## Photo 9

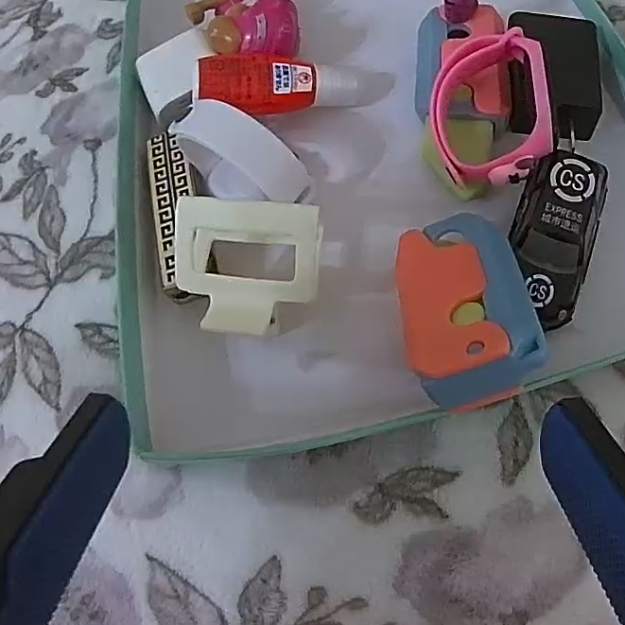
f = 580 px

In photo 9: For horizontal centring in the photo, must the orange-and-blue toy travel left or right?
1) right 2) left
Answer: 2
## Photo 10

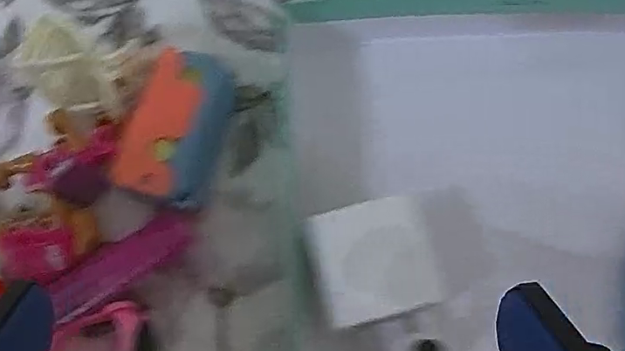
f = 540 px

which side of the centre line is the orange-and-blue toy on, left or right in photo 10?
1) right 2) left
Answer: 2
